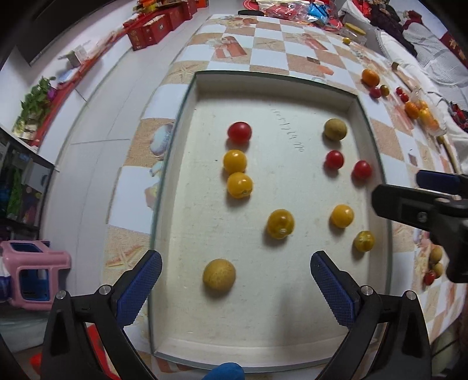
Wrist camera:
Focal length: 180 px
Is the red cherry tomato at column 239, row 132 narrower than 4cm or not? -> Yes.
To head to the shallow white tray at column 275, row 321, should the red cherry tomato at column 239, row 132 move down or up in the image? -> Down.
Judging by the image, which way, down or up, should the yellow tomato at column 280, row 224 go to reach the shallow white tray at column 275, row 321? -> Down.
